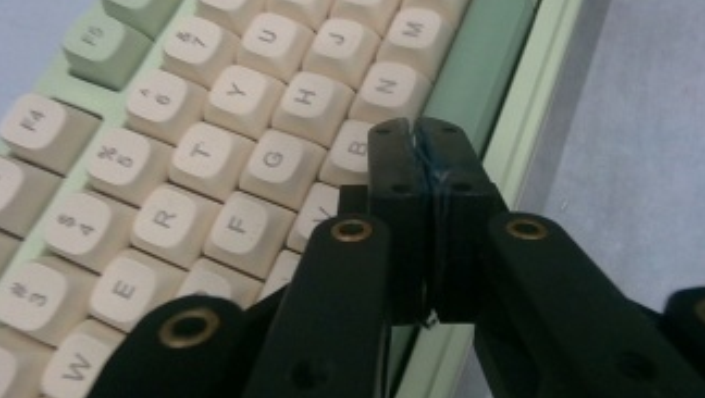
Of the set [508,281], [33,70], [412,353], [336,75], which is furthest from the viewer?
[33,70]

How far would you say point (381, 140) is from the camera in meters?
0.099

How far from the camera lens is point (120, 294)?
0.374ft

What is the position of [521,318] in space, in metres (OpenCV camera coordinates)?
(0.023, 0.017, 0.064)

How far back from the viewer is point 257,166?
11.9cm

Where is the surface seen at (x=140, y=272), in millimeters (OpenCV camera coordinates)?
(-49, 17, 115)

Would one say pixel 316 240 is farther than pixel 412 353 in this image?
No

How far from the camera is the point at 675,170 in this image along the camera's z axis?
12.6 centimetres

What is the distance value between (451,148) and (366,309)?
0.145 ft

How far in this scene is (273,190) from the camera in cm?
11.7

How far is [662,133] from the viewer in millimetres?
131

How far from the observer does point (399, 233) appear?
0.273ft

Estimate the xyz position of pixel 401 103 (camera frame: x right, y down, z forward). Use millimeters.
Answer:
(13, -24, 118)

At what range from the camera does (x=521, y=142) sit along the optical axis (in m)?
0.119

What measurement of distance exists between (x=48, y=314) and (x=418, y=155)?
3.61 inches

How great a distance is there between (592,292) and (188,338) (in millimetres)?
54

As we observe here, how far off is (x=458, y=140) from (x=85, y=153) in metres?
0.102

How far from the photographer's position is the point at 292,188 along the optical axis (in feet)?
0.386

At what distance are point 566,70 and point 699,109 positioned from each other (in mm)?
40

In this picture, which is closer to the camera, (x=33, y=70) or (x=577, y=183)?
(x=577, y=183)

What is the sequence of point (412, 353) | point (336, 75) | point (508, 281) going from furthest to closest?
1. point (336, 75)
2. point (412, 353)
3. point (508, 281)

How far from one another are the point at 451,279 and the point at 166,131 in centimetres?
8.5

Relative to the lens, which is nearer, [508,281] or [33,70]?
[508,281]
